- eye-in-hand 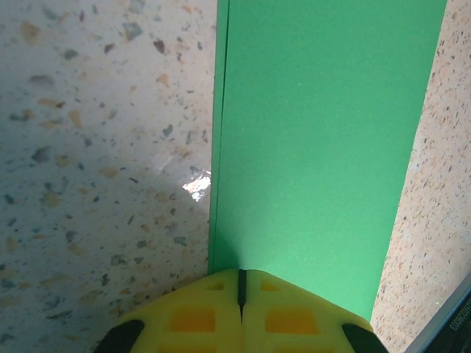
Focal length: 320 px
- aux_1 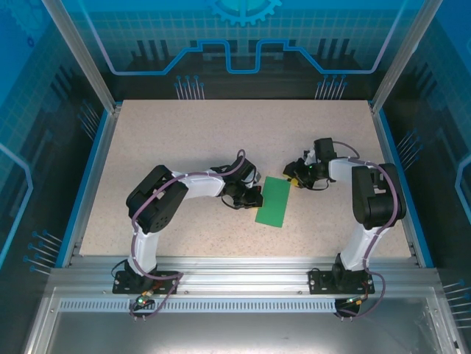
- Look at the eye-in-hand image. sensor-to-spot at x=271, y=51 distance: 0.08 m
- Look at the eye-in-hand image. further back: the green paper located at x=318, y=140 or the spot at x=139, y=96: the green paper located at x=318, y=140
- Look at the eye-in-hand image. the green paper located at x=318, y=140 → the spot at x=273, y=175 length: 0.02 m
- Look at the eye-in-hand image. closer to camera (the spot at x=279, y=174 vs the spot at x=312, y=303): the spot at x=312, y=303
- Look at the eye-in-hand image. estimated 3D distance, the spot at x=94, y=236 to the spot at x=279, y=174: 0.05 m
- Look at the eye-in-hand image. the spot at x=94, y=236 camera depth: 0.06 m
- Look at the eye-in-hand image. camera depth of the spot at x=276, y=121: 0.08 m
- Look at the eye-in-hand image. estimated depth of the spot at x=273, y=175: 0.09 m
